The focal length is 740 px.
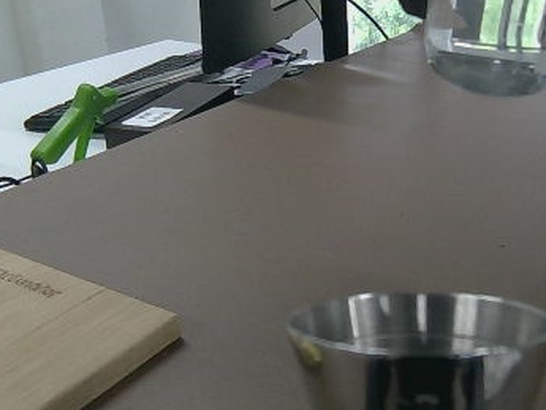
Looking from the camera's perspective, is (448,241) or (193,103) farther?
(193,103)

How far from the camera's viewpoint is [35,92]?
140.7cm

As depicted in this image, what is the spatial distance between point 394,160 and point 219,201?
0.188m

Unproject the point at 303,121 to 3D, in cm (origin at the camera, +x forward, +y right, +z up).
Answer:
(86.8, 3.6, 9.9)

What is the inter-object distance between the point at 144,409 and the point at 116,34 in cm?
216.9

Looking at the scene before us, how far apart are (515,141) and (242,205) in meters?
0.316

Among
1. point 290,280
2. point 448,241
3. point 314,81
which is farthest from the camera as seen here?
point 314,81

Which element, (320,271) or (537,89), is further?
(320,271)

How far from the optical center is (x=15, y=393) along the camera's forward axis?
0.410 m

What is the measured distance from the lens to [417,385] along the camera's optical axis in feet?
0.368

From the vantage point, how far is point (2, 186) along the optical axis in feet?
2.718

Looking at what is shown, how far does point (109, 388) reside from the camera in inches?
17.10

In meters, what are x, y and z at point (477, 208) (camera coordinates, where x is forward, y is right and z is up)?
(0.624, 0.177, -0.003)

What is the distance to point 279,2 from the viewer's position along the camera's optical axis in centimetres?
111.4

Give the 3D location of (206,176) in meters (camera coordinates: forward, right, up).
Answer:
(0.726, -0.063, 0.028)

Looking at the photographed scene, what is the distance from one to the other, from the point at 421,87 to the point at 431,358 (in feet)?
2.979

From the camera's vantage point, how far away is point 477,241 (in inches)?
22.40

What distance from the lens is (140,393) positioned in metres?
0.428

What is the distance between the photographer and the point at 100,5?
237.9 centimetres

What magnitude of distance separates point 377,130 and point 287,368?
44.1 centimetres

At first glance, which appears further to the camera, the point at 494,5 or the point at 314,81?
the point at 314,81

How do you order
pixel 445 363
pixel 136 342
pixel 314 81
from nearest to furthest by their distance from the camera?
1. pixel 445 363
2. pixel 136 342
3. pixel 314 81

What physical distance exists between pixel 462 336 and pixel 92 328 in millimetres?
351
